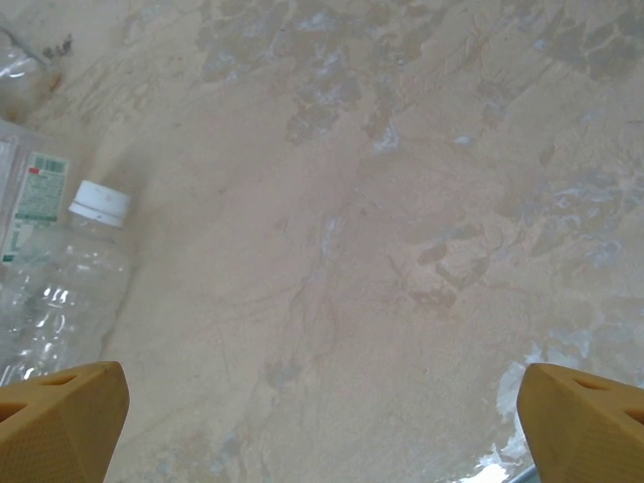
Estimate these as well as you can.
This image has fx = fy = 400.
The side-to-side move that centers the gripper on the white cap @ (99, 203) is 13.5 centimeters to the left.
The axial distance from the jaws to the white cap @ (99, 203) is 15.1 centimeters.
